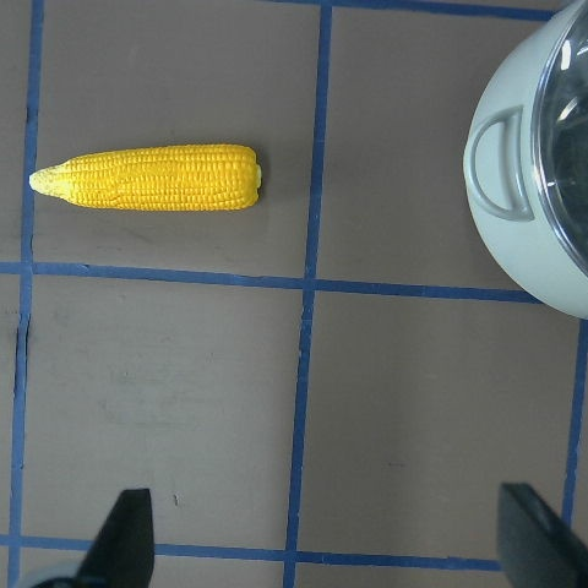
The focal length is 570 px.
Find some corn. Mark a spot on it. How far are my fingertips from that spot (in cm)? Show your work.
Where the fingertips would meet: pixel (320, 499), depth ≈ 16.0 cm
Corn: pixel (151, 179), depth ≈ 43.3 cm
Forward = object depth - fingertip depth = 43.3 - 16.0 = 27.3 cm
Right of the fingertips ≈ -10.9 cm
Down from the fingertips ≈ -14.5 cm
Straight-line distance = sqrt(forward^2 + right^2 + down^2) = sqrt(27.3^2 + (-10.9)^2 + (-14.5)^2) = 32.8 cm
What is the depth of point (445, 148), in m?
0.48
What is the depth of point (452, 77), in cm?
47.6
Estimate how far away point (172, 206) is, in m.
0.45
